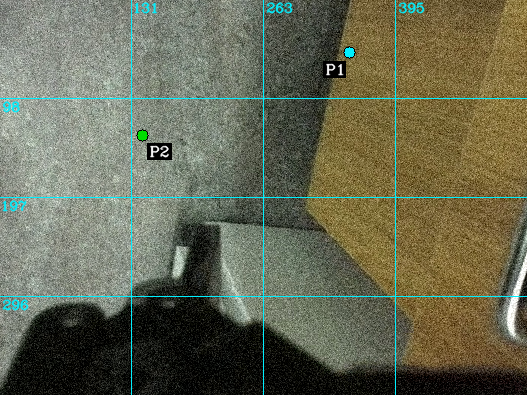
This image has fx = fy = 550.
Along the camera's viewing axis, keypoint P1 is 79.0cm out.
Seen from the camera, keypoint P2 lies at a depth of 88.6cm.
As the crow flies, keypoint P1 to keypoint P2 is 35.3cm.
